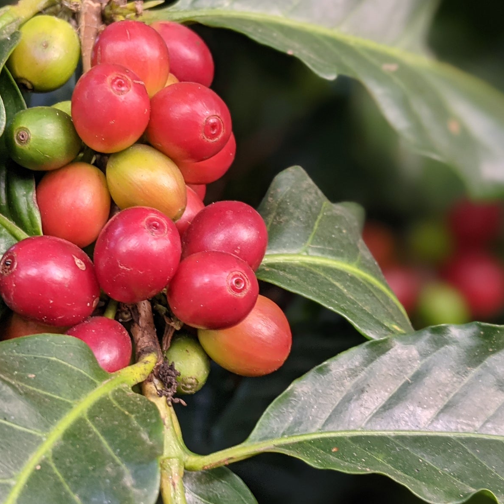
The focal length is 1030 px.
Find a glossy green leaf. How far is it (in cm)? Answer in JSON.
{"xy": [378, 35], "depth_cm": 20.8}
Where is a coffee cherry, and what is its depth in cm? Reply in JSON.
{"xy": [48, 281], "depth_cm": 13.5}
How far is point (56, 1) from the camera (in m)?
0.167
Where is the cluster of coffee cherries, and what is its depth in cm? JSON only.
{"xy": [136, 204], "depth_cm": 14.5}
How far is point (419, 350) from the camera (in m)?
0.151
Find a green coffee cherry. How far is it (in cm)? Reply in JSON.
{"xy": [45, 53], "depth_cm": 15.5}
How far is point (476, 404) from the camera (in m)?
0.148
